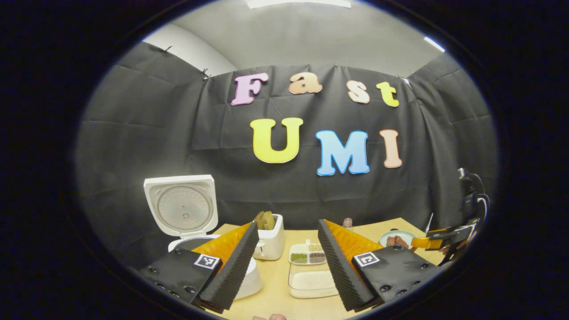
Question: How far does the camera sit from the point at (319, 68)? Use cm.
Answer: 94.3 cm

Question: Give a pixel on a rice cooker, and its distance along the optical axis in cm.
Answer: (191, 242), 36.4 cm

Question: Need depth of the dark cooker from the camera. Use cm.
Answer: I don't see the dark cooker anywhere in the frame.

